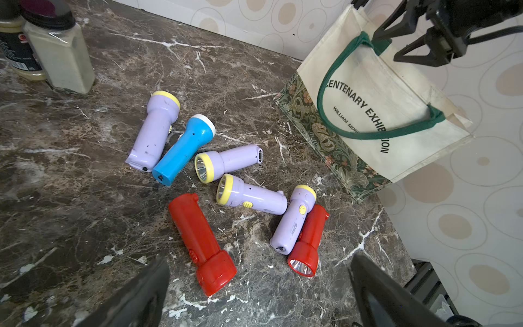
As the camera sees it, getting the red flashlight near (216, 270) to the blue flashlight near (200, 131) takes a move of 4.4 cm to the left, 17.0 cm up and 7.5 cm forward.
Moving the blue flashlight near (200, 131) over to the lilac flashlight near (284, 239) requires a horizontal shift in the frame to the right.
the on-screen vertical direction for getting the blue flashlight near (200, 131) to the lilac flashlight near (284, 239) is down
